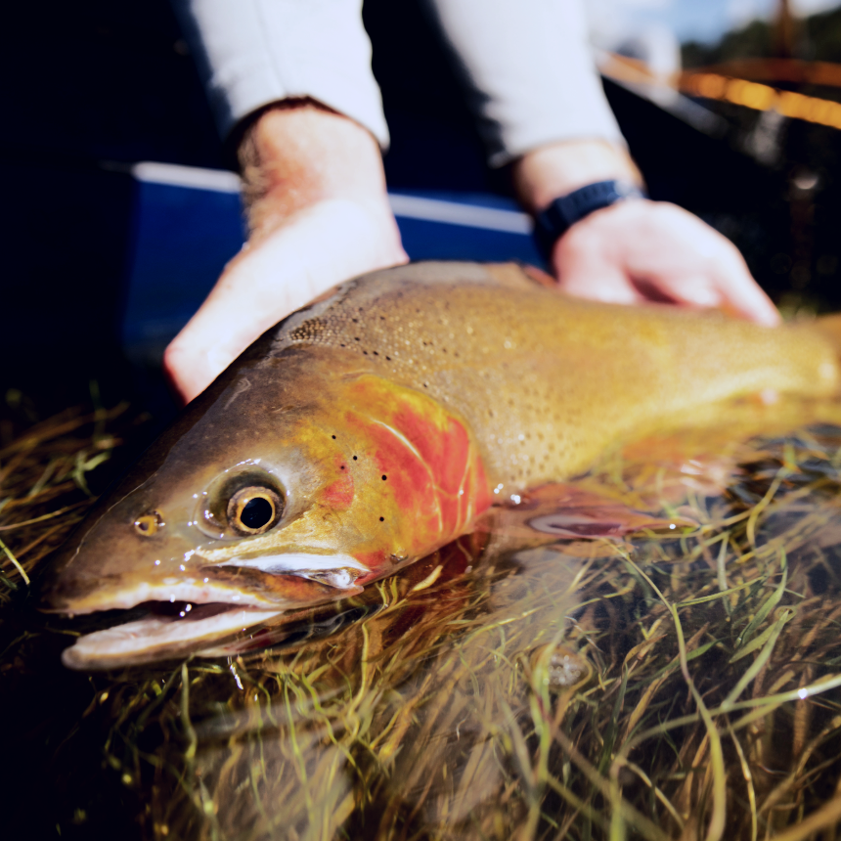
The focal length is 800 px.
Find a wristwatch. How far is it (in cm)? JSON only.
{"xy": [578, 209], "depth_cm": 44.1}
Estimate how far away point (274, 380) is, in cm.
24.2
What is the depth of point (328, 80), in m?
0.325
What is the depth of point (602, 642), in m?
0.214
